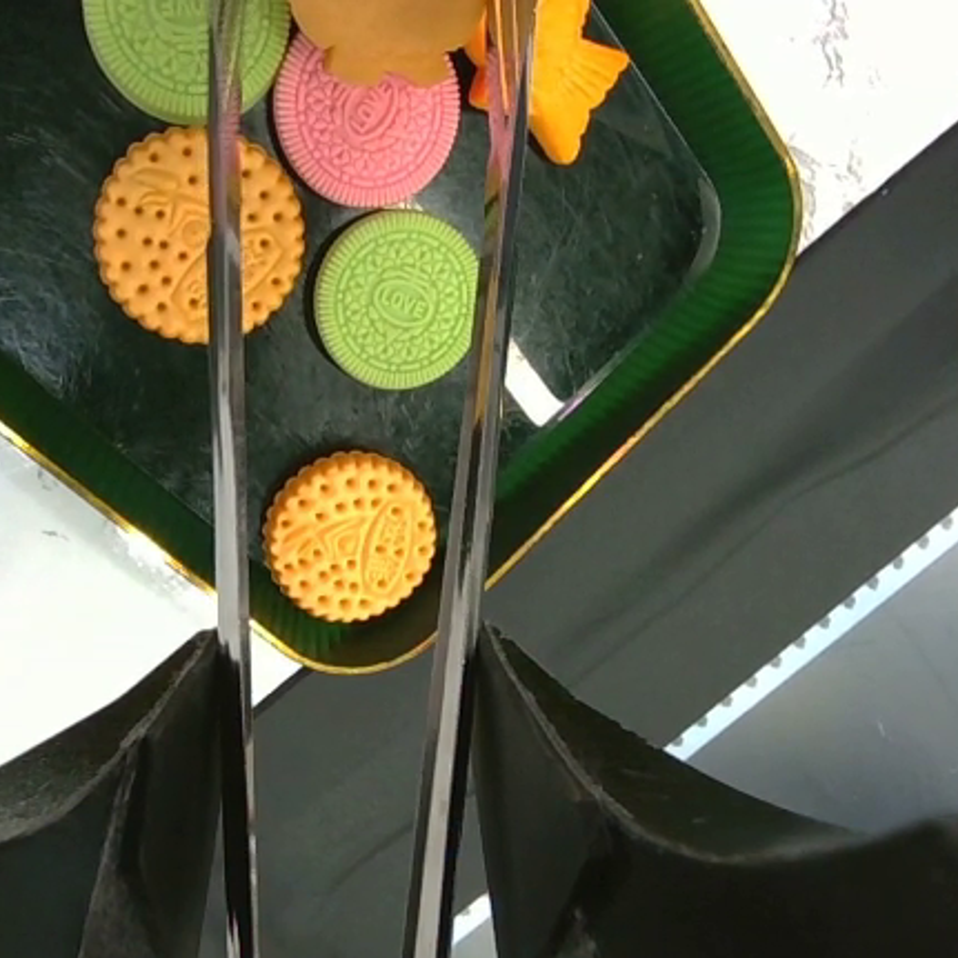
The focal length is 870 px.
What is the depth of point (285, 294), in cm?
21.8
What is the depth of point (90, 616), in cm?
24.3
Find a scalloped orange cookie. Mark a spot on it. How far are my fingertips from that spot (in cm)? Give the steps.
Where the fingertips would meet: pixel (345, 645), depth ≈ 14.9 cm
Scalloped orange cookie: pixel (350, 527), depth ≈ 23.5 cm
Ahead = object depth − fingertip depth = 23.5 − 14.9 = 8.6 cm
Right of the fingertips ≈ 0.0 cm
Down from the fingertips ≈ -2.1 cm
Straight-line distance = √(ahead² + right² + down²) = √(8.6² + 0.0² + (-2.1)²) = 8.9 cm
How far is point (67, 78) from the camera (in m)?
0.191
